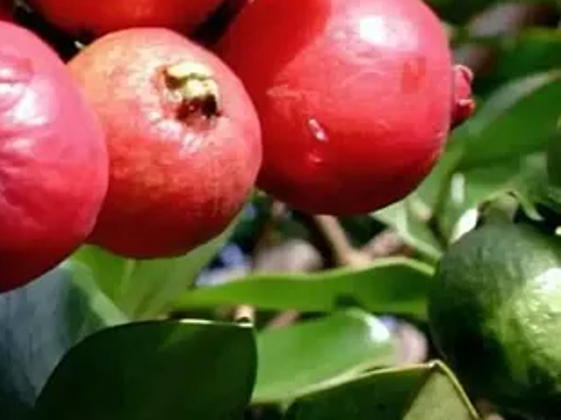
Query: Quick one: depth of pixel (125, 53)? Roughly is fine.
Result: 11 in
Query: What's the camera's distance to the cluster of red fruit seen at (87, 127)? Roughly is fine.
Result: 11 in
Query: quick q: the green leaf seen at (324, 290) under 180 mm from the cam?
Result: no
